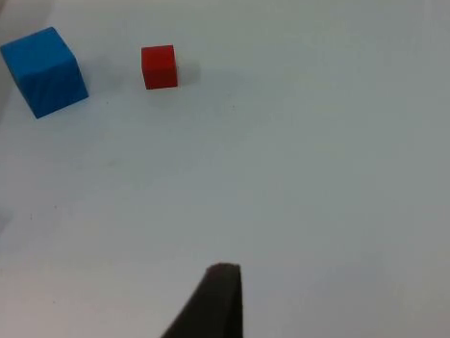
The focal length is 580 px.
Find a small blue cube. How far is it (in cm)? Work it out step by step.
Location: (42, 65)
Edge pixels: (29, 35), (61, 108)
Apparent size = √((61 - 29)² + (108 - 35)²) = 80 px
Physical size ≈ 6.7 cm
Depth = focal length × physical size / apparent size = 580 × 6.7 / 80 = 48.6 cm
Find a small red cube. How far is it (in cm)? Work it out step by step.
Location: (158, 58)
Edge pixels: (156, 46), (161, 88)
Apparent size = √((161 - 156)² + (88 - 46)²) = 42 px
Physical size ≈ 3.9 cm
Depth = focal length × physical size / apparent size = 580 × 3.9 / 42 = 53.9 cm
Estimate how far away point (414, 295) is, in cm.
42.1
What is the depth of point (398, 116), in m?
0.532
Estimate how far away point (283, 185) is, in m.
0.481
